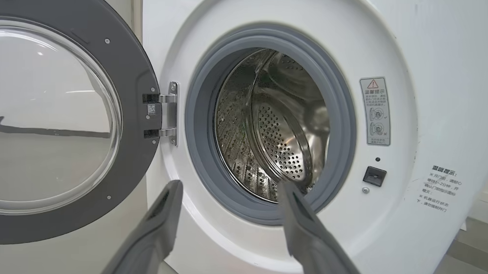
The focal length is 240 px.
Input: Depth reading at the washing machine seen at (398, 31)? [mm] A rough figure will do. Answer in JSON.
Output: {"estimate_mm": 241}
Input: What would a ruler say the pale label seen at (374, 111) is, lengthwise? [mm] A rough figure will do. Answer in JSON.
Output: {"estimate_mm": 83}
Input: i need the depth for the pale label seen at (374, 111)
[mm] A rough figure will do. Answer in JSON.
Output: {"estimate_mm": 284}
